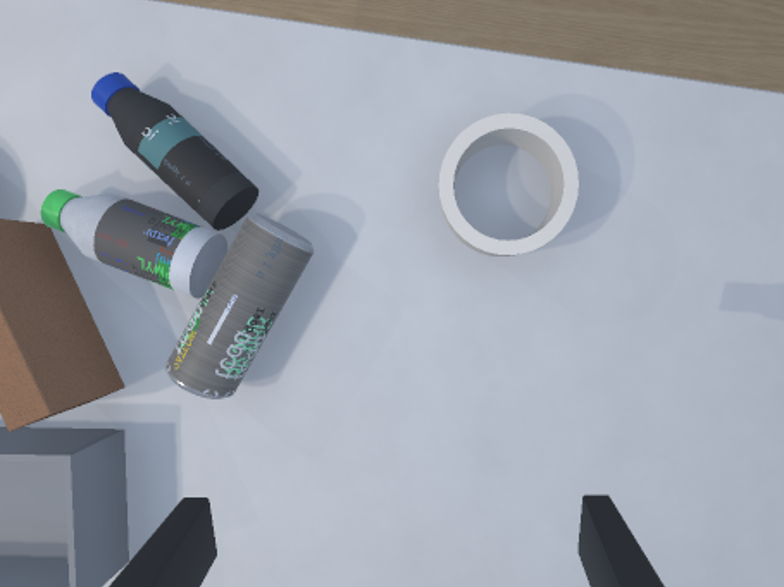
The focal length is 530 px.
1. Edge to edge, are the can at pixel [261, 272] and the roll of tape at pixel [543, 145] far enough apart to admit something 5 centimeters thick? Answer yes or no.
Yes.
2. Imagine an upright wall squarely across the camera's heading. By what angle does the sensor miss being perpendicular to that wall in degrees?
7
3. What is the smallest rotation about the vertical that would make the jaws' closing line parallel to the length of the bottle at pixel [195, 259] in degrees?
21
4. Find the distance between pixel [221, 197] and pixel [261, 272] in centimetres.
6
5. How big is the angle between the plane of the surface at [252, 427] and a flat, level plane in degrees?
0
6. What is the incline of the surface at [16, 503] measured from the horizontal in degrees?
0
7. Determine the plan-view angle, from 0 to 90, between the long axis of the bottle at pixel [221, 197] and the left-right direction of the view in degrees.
43
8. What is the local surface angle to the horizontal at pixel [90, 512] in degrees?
90
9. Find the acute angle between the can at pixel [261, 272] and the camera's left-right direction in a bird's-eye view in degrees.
60
